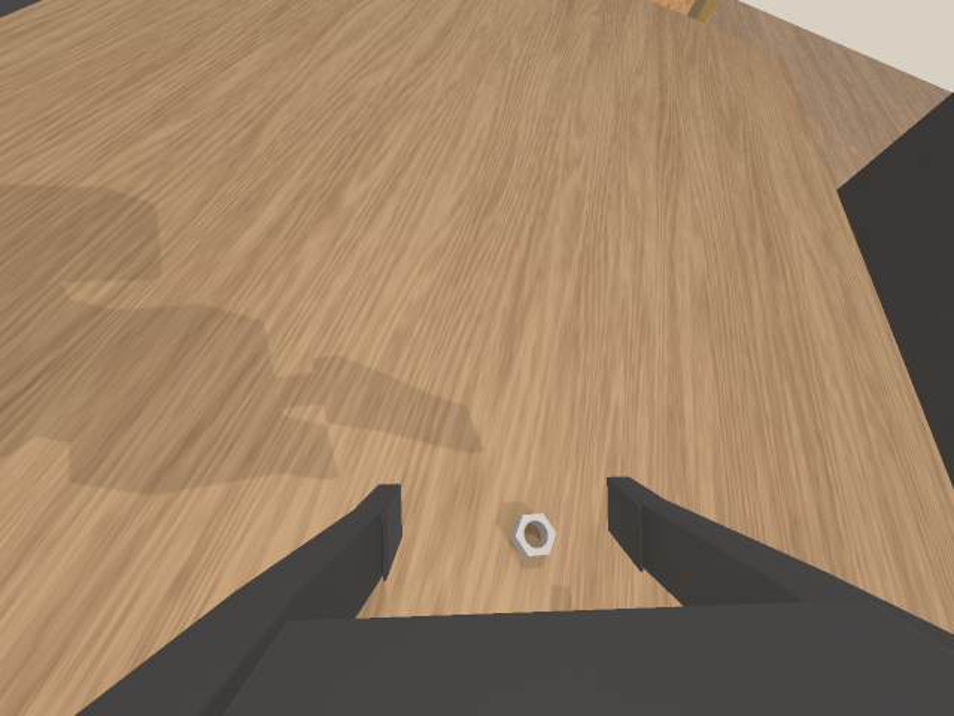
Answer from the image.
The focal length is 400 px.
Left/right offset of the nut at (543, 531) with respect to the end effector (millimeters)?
right by 20
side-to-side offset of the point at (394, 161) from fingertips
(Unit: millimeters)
left by 64
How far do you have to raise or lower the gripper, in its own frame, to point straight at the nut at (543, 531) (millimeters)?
down by 27
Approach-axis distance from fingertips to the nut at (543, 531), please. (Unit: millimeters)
41
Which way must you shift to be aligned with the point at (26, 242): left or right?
left
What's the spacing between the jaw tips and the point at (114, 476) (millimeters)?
149
